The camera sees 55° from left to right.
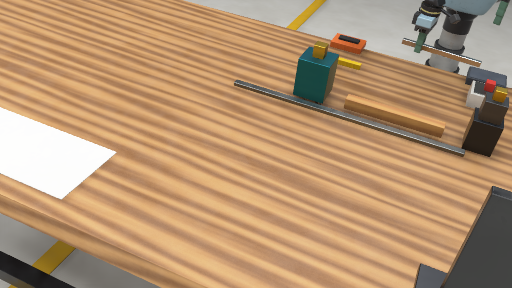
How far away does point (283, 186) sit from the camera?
1204mm

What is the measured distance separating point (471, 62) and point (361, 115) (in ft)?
1.36

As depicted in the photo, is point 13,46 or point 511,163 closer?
point 511,163

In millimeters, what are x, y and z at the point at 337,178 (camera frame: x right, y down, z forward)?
(208, 88, 1248)

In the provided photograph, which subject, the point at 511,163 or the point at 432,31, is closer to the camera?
the point at 511,163

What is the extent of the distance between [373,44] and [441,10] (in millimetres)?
2501

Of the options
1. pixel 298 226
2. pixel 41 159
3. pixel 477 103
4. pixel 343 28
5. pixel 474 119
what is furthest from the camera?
pixel 343 28

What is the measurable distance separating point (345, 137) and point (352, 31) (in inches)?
116.72

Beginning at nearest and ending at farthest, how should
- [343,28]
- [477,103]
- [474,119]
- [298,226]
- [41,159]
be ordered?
[298,226], [41,159], [474,119], [477,103], [343,28]

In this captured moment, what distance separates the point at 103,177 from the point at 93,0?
1123 mm

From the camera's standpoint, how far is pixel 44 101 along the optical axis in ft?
4.59

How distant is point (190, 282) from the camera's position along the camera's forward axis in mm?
964

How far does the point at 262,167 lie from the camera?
1255 millimetres

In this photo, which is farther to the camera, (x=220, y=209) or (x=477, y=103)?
(x=477, y=103)

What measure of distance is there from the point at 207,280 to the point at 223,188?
0.888 feet

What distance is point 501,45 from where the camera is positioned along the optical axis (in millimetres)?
4212

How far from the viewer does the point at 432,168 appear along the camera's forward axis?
1.32 meters

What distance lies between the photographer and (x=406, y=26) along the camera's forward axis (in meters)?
4.36

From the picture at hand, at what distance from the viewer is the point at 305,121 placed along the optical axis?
1.44 metres

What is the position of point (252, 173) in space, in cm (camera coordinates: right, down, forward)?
(-0.9, 7.4, 123.2)

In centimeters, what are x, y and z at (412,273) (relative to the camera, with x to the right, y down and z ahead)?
(32.7, 27.1, 102.3)

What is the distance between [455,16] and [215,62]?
30.86 inches

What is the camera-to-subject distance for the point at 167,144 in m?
1.29
